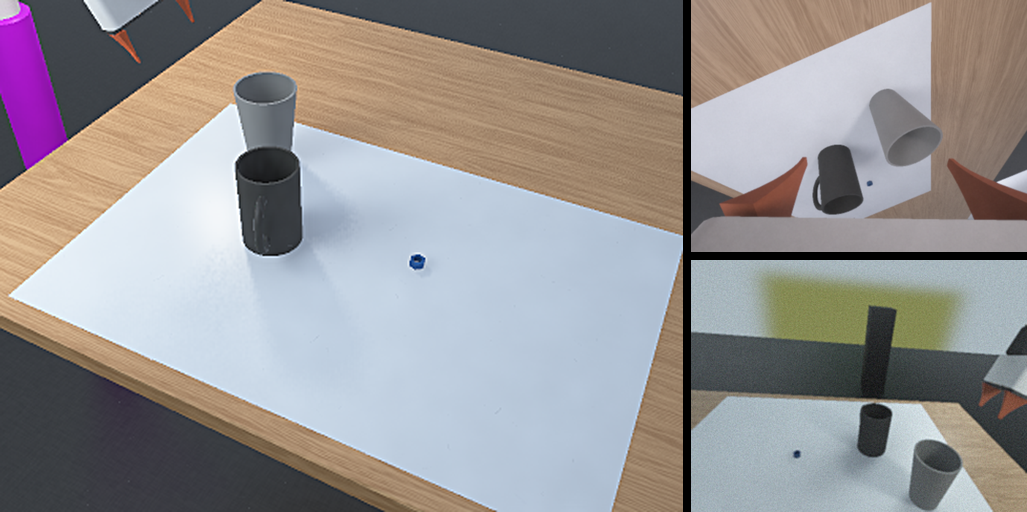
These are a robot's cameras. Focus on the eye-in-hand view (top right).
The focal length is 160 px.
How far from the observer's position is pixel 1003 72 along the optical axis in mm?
312

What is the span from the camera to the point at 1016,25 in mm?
250

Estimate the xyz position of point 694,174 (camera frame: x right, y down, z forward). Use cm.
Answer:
(-29.2, 8.5, 28.5)

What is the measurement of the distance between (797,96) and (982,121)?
17.80 inches

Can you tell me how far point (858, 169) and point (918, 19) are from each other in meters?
0.336

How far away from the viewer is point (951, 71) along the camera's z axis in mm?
278

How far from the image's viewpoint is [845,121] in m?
0.292

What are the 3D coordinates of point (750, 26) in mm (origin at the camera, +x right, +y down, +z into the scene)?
(-118, -108, 167)

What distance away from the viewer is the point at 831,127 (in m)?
0.293

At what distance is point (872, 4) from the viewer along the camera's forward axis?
7.15 inches

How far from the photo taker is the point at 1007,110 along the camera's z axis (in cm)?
40.7

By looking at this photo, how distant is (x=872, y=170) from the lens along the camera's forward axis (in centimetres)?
43.6

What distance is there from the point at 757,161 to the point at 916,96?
1.065ft

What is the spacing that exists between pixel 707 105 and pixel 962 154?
61.5cm

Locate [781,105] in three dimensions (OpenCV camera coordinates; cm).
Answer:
(-11.7, -3.1, 23.8)

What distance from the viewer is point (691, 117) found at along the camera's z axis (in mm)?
217

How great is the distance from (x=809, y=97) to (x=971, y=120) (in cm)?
38.6
